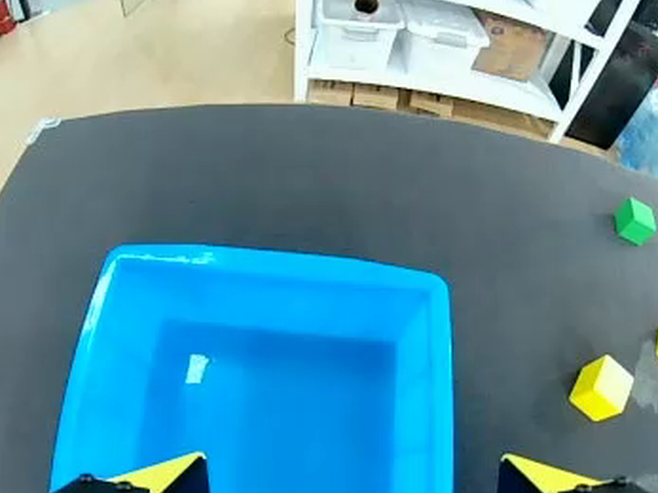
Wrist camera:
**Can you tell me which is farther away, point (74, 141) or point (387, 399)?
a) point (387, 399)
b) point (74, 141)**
b

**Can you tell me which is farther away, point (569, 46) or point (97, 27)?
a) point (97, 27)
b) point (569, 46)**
a

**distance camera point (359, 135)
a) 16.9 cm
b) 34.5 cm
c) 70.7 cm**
b

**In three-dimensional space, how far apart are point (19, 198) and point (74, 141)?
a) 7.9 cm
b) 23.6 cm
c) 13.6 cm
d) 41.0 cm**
a

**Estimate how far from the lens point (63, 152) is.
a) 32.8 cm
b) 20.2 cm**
a

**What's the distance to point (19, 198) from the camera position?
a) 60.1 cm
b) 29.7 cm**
b

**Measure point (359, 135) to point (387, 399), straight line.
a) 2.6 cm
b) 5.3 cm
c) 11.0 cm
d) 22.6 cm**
d

